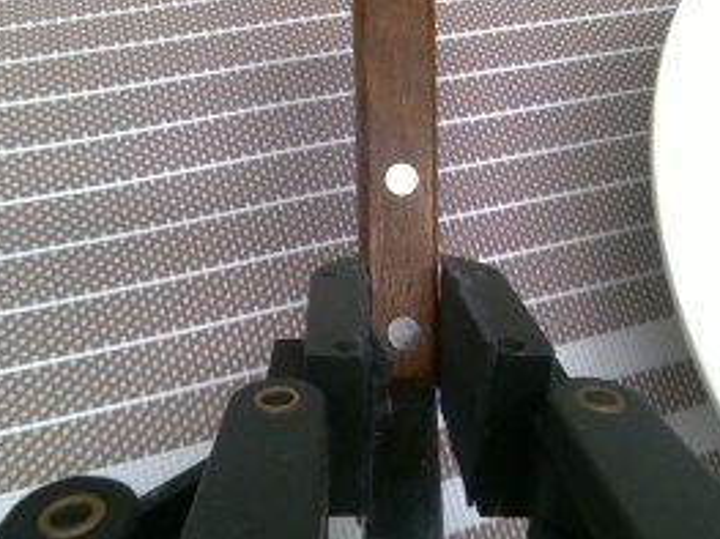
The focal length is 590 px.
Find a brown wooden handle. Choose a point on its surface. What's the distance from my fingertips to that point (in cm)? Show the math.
Where the fingertips would meet: at (396, 335), depth ≈ 11.2 cm
Brown wooden handle: at (401, 209), depth ≈ 10.1 cm
Ahead = object depth - fingertip depth = 10.1 - 11.2 = -1.1 cm
Right of the fingertips ≈ 0.0 cm
Down from the fingertips ≈ -2.2 cm
Total distance = √(ahead² + right² + down²) = √((-1.1)² + 0.0² + (-2.2)²) = 2.5 cm
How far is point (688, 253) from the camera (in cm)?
11.5
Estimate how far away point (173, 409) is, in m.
0.129
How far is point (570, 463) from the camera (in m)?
0.061
